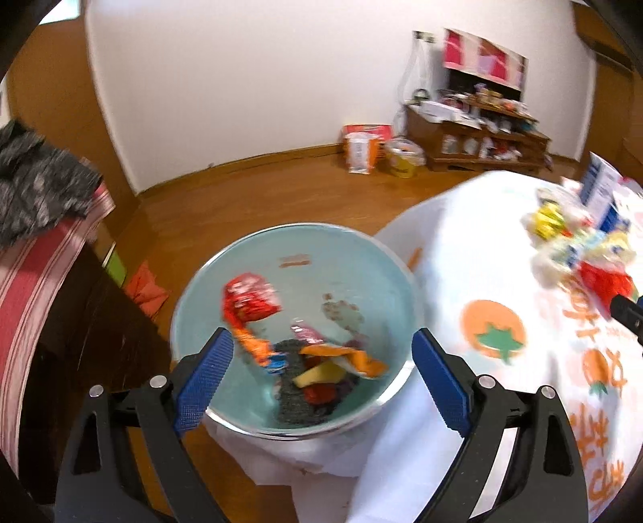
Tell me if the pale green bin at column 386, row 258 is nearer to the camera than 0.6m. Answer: yes
